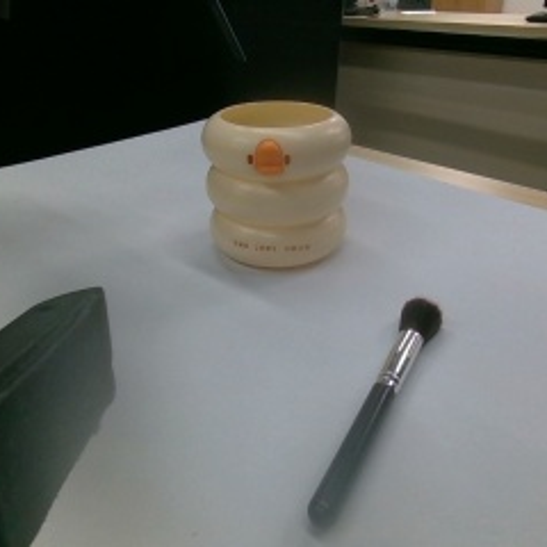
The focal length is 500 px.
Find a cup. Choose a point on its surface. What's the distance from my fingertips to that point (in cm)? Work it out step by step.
Where the fingertips would meet: at (342, 301), depth: about 11.2 cm
Cup: at (274, 142), depth: about 30.0 cm
Ahead = object depth - fingertip depth = 30.0 - 11.2 = 18.8 cm
Right of the fingertips: about -2.6 cm
Down from the fingertips: about -8.5 cm
Total distance = sqrt(ahead^2 + right^2 + down^2) = sqrt(18.8^2 + (-2.6)^2 + (-8.5)^2) = 20.8 cm
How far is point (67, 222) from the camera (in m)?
0.42
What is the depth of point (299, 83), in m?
1.38
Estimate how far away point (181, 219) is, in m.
0.43
